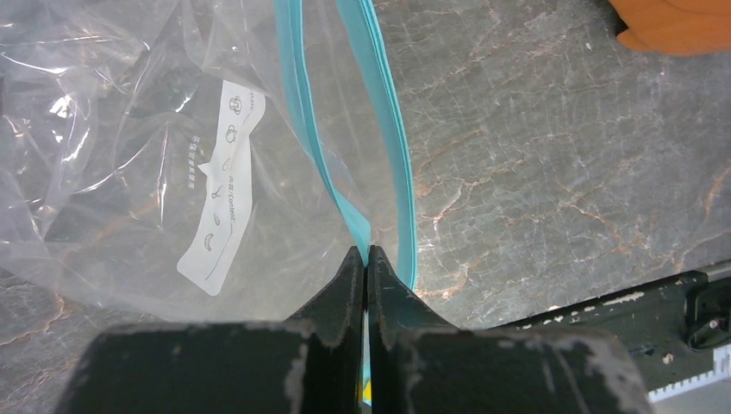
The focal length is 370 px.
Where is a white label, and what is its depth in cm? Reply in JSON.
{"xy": [204, 263], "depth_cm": 26.8}
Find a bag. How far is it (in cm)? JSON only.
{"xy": [191, 191], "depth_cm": 25.7}
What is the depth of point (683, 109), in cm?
33.1
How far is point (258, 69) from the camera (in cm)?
25.3
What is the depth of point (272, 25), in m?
0.25
